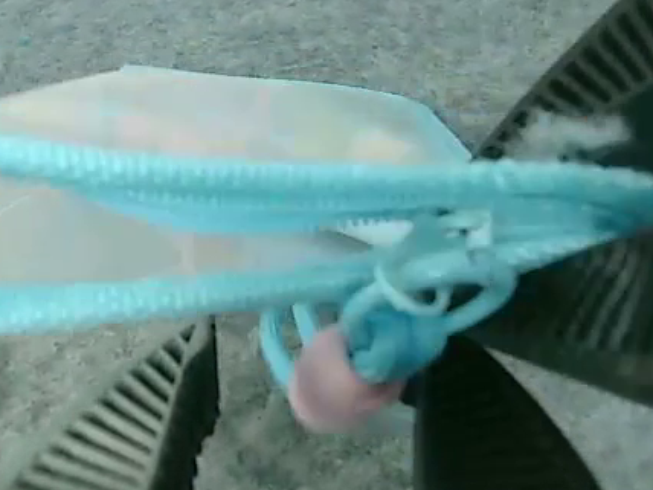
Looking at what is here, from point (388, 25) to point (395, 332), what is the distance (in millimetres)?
226

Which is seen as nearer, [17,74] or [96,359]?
[96,359]

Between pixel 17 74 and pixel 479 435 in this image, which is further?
pixel 17 74

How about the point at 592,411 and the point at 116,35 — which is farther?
the point at 116,35

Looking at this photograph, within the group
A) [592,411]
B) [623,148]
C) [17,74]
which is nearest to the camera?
[623,148]

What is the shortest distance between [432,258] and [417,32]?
221 millimetres

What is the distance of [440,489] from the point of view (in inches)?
3.40

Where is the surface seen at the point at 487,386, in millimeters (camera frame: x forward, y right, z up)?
(109, 25, -22)

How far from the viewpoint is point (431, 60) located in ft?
0.930

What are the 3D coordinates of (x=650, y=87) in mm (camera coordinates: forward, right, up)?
(114, 53, 26)

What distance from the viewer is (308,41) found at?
0.296 metres

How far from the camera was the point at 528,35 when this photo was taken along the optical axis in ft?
0.941

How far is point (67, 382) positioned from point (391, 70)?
171mm

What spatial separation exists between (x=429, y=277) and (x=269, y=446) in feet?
0.392

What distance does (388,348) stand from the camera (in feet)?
0.330

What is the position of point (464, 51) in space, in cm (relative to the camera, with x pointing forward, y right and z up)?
(28.5, 5.7, 8.0)

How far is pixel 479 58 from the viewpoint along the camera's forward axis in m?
0.282

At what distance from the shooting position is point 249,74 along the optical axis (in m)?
0.287

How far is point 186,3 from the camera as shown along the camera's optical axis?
1.040ft

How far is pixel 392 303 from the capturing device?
9.6cm

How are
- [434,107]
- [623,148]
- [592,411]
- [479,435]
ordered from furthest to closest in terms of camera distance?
[434,107]
[592,411]
[623,148]
[479,435]

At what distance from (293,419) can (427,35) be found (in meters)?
0.174
